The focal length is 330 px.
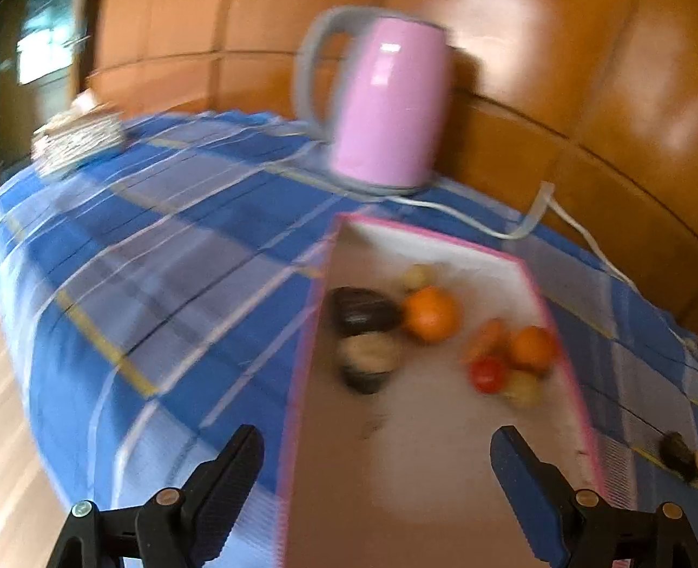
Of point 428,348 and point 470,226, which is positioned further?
point 470,226

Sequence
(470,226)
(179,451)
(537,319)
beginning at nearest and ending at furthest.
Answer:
(179,451)
(537,319)
(470,226)

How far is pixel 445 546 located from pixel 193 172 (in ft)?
1.64

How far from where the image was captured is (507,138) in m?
0.48

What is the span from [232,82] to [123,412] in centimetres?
77.0

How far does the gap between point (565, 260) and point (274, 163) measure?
458 mm

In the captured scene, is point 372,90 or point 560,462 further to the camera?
point 372,90

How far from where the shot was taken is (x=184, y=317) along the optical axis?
0.723ft

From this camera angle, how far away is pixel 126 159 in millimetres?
464

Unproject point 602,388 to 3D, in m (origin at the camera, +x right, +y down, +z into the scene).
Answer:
(0.252, 0.095, 0.247)

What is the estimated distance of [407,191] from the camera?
43.3cm

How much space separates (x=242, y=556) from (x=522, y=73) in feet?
2.15

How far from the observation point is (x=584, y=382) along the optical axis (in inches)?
9.82

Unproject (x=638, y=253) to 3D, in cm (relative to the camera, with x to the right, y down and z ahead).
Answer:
(51.5, -8.2, 43.1)

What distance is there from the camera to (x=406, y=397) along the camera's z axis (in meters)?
0.20

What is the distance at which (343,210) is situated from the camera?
0.38 meters

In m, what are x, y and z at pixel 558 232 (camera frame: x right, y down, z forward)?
(0.358, -0.103, 0.490)

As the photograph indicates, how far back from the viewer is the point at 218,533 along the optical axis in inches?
2.41

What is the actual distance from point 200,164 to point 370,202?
0.877 feet

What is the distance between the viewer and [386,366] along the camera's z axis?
0.610 ft

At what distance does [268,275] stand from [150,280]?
103 mm

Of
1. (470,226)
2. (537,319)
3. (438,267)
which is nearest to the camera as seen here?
(537,319)

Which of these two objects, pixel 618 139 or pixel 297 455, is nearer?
pixel 297 455
